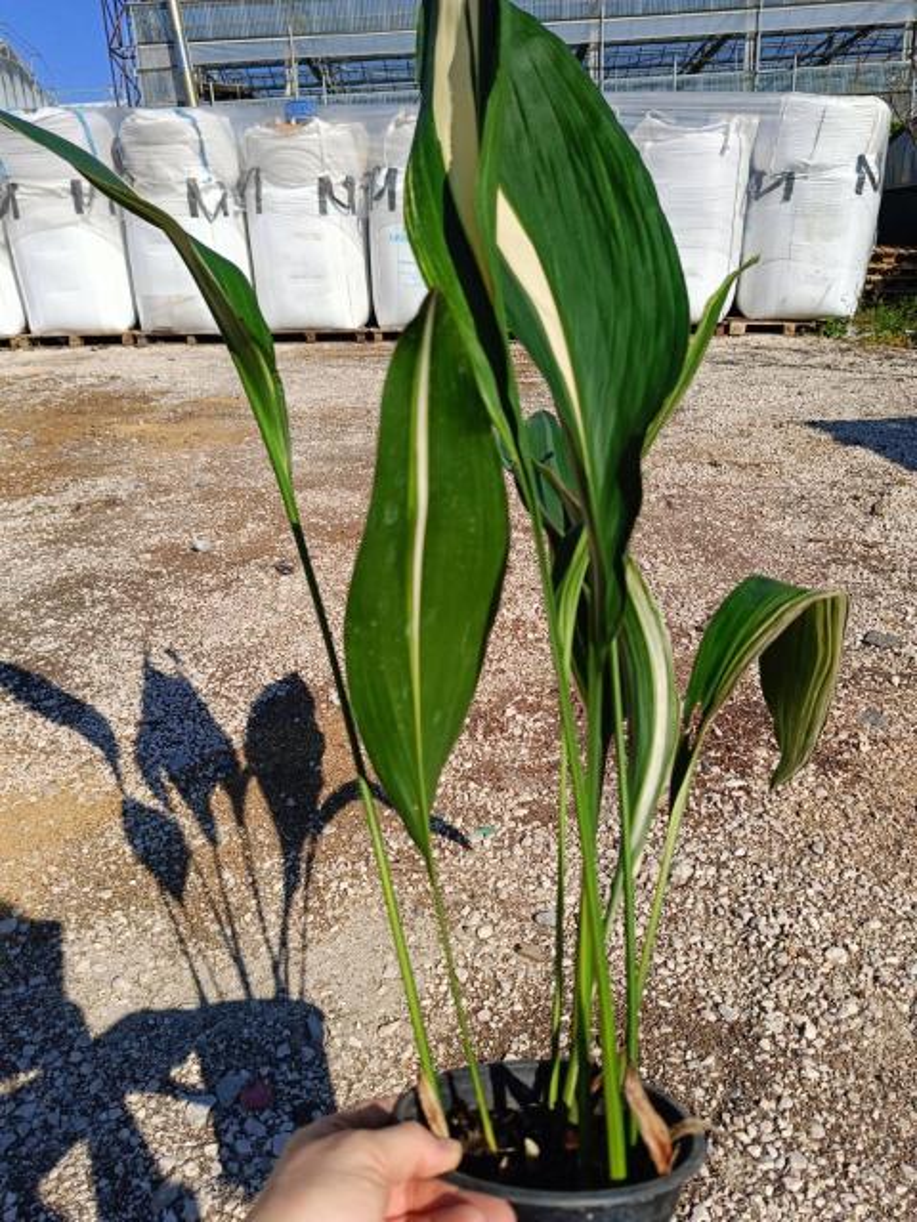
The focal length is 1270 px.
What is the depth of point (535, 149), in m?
0.54
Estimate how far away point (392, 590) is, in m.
0.57
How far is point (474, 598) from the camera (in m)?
0.59
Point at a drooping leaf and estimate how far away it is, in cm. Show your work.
Position in the image: (425, 566)
Endpoints: (417, 844), (444, 302)
Size in the image = √((444 − 417)² + (844 − 302)²) = 543 px
Real size ≈ 24.3 cm
Distance = focal length × real size / size in the image = 1270 × 24.3 / 543 = 56.8 cm
